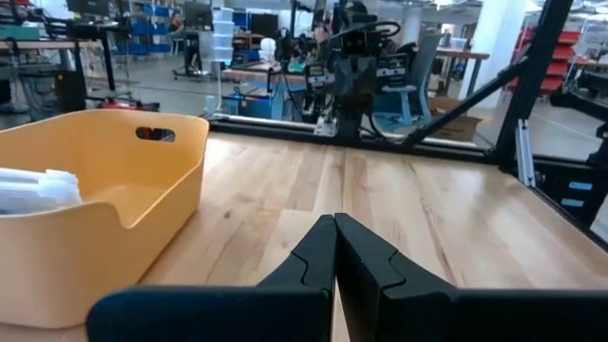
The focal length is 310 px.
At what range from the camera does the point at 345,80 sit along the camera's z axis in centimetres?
54.9

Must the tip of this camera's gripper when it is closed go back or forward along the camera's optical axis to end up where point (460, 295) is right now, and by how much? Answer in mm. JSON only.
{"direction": "back", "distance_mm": 74}

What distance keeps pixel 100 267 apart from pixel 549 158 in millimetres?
880

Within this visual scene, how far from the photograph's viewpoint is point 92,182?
0.429m

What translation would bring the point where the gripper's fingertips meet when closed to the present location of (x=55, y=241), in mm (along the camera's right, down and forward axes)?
(-183, 28, 100)

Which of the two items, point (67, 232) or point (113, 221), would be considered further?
point (113, 221)

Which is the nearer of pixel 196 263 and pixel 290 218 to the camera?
pixel 196 263

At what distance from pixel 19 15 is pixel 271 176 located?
3.814 meters

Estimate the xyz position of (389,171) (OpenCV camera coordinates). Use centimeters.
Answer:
(16.6, -0.4, 61.1)

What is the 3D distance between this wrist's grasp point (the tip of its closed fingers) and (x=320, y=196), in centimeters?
38.9

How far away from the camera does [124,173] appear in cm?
47.0

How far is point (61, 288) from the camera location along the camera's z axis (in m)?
0.232

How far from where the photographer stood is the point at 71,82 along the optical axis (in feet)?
10.587

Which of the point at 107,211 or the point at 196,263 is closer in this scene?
the point at 107,211

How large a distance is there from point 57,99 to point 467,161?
3950 mm

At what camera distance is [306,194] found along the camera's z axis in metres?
0.501

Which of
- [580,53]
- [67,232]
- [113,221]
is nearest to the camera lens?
[67,232]

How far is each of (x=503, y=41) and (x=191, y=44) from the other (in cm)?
412.0

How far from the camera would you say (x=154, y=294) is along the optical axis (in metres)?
0.035

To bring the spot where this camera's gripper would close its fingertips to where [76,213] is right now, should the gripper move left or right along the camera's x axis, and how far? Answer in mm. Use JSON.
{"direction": "left", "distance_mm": 168}

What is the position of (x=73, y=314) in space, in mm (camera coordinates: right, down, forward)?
(-190, 116, 248)

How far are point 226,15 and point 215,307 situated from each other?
14.212 feet

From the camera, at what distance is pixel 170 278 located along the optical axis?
1.028 ft

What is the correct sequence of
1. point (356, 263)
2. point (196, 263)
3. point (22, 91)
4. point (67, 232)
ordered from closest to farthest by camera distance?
point (356, 263) < point (67, 232) < point (196, 263) < point (22, 91)

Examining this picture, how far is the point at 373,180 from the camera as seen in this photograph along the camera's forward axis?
567mm

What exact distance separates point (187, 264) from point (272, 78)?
7.164ft

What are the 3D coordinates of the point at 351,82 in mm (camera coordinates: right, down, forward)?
(81, -162, 545)
